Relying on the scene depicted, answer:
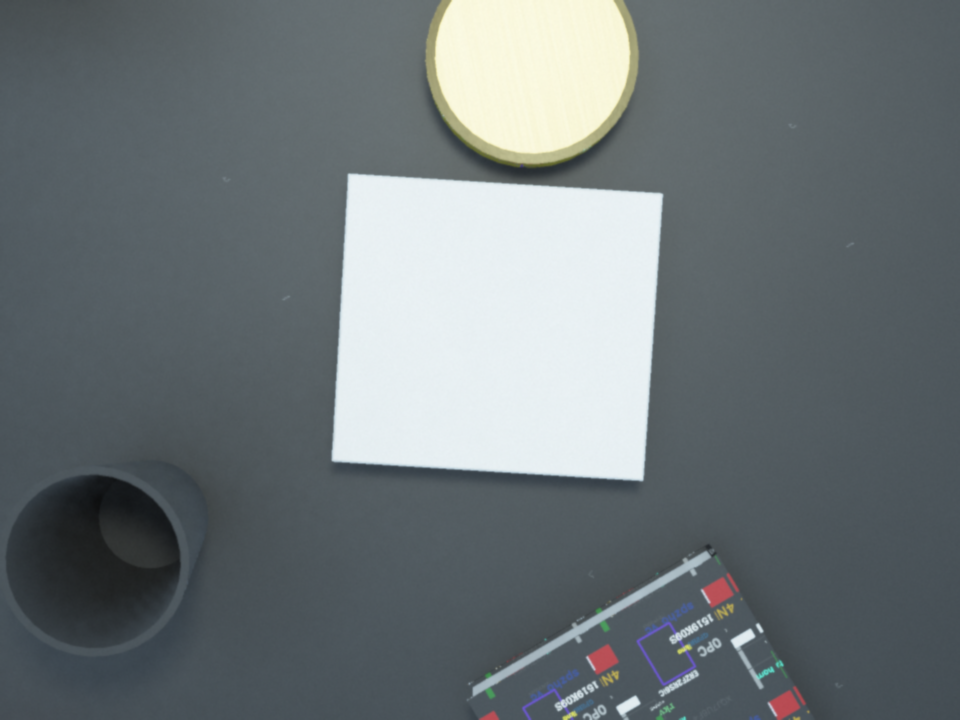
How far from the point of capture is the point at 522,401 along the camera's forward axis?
2.264ft

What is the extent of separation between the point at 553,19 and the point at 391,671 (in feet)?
0.92

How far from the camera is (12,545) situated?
62.0cm

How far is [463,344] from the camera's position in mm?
689

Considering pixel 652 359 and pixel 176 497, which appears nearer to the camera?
pixel 176 497

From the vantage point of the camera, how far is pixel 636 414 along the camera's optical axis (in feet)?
2.27

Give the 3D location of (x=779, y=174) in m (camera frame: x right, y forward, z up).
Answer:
(0.125, 0.714, 0.078)

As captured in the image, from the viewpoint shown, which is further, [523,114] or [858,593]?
[858,593]

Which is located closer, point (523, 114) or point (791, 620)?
point (523, 114)

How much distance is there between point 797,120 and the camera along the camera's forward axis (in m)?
0.71

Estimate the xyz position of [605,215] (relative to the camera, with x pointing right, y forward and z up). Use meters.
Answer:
(0.050, 0.686, 0.058)

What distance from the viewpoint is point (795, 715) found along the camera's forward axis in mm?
701

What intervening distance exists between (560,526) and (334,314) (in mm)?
131

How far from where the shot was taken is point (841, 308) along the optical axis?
0.72 meters

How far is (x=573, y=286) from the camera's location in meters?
0.69

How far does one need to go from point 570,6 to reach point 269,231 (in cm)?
15.6

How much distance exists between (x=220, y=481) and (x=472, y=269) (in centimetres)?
14.3
